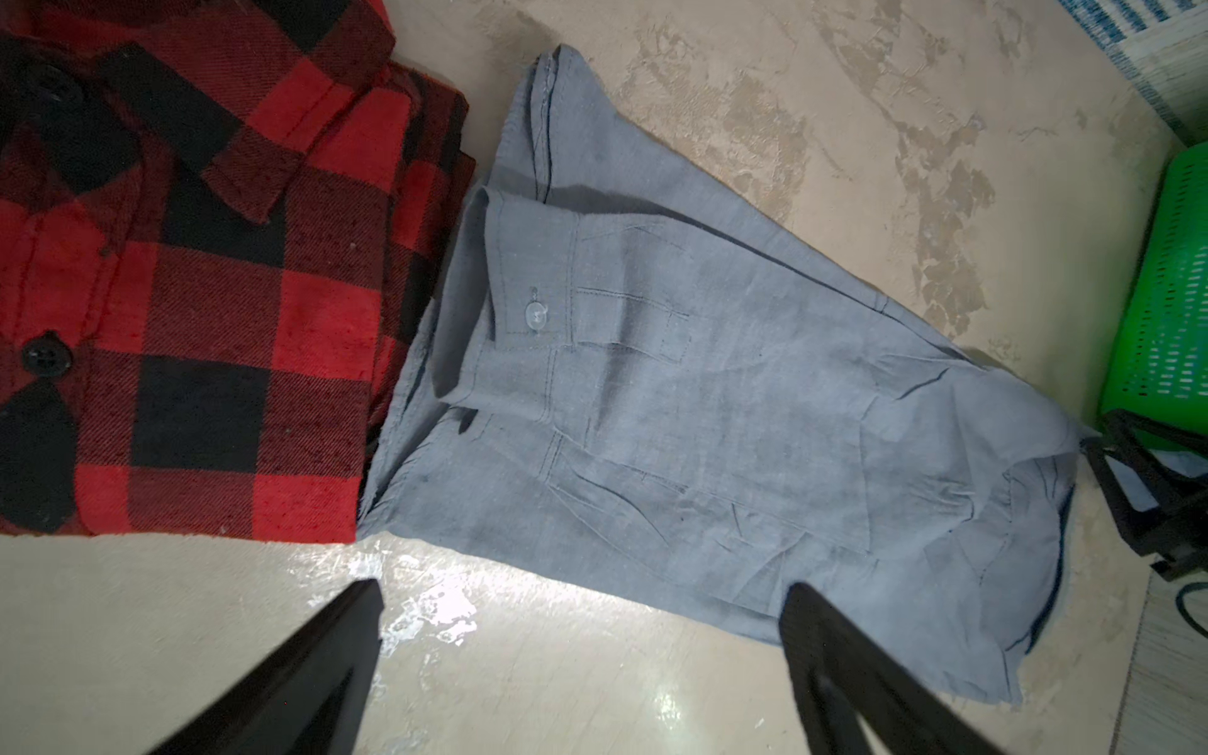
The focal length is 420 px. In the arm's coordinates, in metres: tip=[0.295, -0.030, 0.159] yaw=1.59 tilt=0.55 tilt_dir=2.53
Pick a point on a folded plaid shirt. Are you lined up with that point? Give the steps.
Folded plaid shirt: pixel (183, 294)
Spot straight below the gripper: (486, 459)
Error right in the picture ≈ -0.112 m
Error up in the picture ≈ 0.074 m
Picture right, in the arm's axes = (cos(yaw), sin(yaw)) = (cos(1.59), sin(1.59)) = (-0.019, 1.000)
Picture up, in the arm's axes = (-sin(yaw), cos(yaw)) = (-1.000, -0.019)
Move = error right × picture right + error up × picture up = -0.112 × (-0.019, 1.000) + 0.074 × (-1.000, -0.019) = (-0.072, -0.113) m
New position = tip + move = (0.295, -0.030) + (-0.072, -0.113) = (0.223, -0.143) m
Length of the move = √((-0.072)² + (-0.113)²) = 0.134 m
Lined up (within 0.02 m)? 0.134 ≥ 0.02, so no
